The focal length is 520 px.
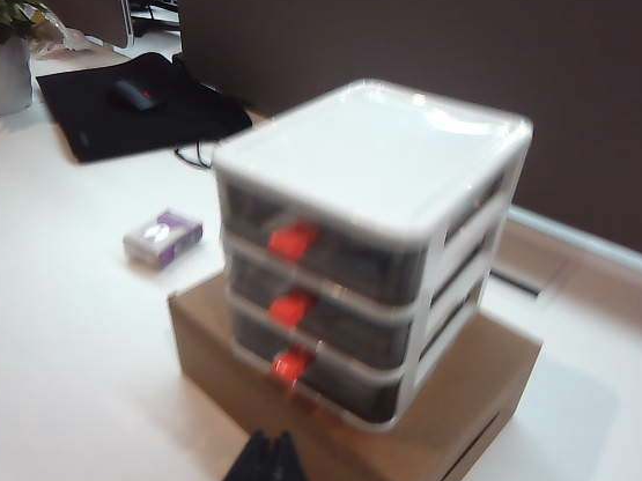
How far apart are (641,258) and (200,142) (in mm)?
649

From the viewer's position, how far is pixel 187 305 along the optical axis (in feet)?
1.35

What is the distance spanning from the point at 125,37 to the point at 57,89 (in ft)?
0.96

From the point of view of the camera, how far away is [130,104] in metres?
0.90

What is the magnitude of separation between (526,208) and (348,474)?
0.47 metres

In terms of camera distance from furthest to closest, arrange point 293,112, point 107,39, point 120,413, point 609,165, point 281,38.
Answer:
1. point 107,39
2. point 281,38
3. point 609,165
4. point 120,413
5. point 293,112

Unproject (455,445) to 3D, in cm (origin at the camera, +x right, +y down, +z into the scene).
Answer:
(8.3, 12.7, 32.5)

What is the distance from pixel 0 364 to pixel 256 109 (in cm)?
62.3

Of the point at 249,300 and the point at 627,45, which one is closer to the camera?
the point at 249,300

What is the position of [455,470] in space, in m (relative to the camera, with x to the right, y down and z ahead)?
(0.092, 0.158, 0.361)

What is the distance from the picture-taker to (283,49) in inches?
33.33

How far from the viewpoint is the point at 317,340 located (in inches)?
12.20

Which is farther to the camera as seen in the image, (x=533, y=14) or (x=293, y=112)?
(x=533, y=14)

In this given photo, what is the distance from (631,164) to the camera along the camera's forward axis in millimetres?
571

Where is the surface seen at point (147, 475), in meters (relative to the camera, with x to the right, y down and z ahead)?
(-0.130, 0.176, 0.393)

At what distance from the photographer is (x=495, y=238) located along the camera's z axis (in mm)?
367

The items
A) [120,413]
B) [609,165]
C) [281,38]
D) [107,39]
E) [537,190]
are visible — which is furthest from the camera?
[107,39]

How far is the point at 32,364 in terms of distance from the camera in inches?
18.77

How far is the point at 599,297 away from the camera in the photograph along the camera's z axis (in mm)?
574

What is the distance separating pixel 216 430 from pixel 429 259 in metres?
0.26

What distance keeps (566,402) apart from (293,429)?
0.26m

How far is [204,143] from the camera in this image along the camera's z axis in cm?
85.8

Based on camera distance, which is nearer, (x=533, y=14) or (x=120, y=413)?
(x=120, y=413)
